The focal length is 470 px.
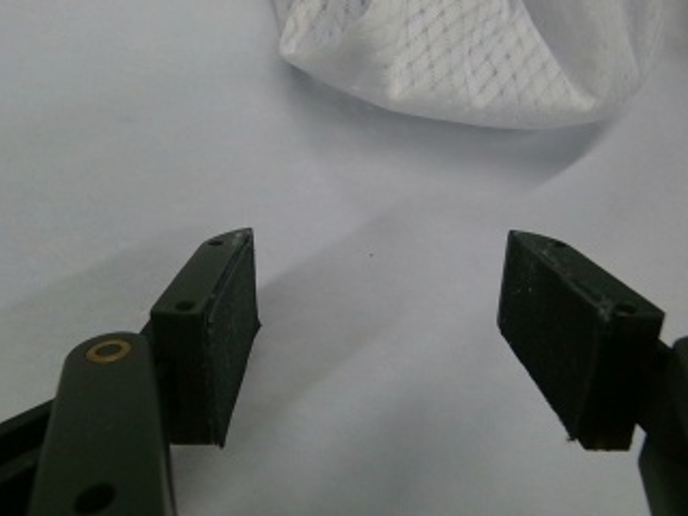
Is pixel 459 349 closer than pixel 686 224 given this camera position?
Yes

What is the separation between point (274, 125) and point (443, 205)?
0.209 feet

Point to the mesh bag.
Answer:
(480,56)

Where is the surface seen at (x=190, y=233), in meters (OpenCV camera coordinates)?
(-0.044, -0.007, 0.132)

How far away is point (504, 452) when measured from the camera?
5.29 inches

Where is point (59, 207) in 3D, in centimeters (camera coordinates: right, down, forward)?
(-7.8, -1.4, 12.5)

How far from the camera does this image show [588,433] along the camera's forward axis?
2.93 inches

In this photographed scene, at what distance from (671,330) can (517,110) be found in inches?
3.83

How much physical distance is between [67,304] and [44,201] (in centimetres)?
3.1

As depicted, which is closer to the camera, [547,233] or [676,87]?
[547,233]

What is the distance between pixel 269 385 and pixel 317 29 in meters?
0.12

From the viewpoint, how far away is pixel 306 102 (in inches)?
6.40

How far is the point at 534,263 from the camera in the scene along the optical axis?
0.297 ft

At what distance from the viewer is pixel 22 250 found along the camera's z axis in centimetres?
11.8

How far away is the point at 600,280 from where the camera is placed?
0.08 m

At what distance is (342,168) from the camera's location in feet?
0.51

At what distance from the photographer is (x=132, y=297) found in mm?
121
